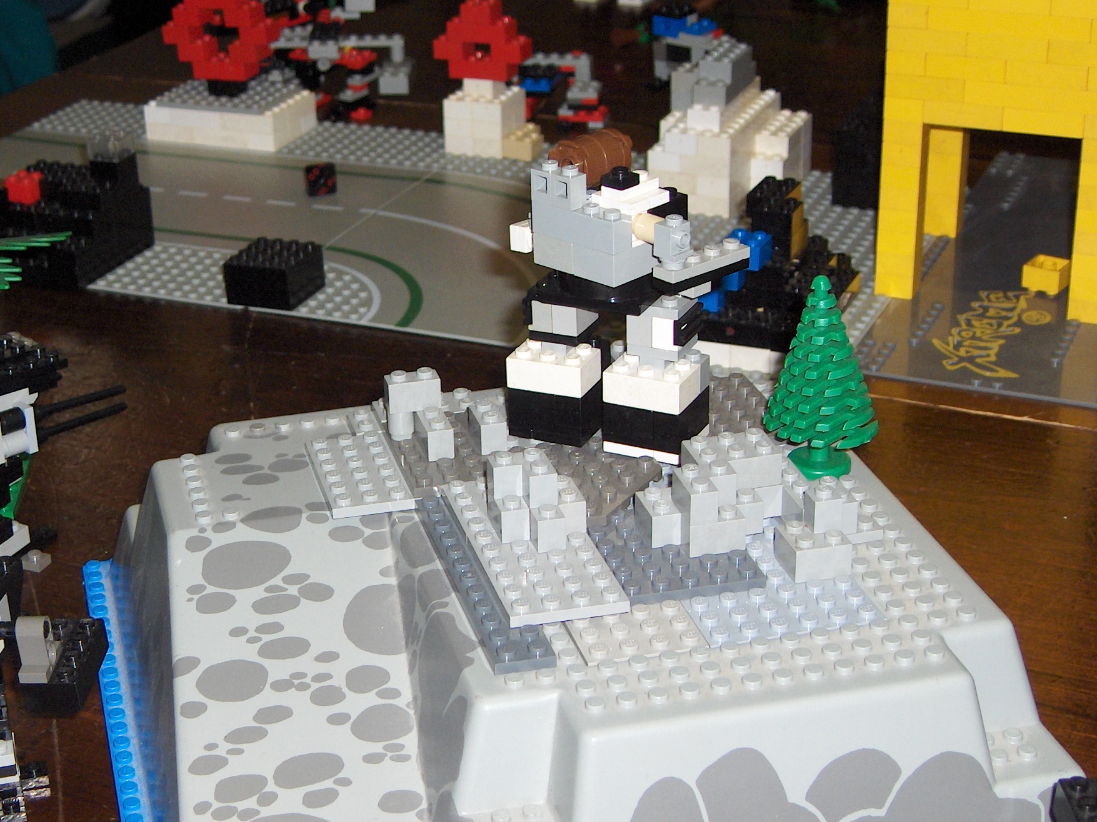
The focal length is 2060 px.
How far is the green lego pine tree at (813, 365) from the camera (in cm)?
59.3
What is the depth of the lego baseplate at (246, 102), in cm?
114.6
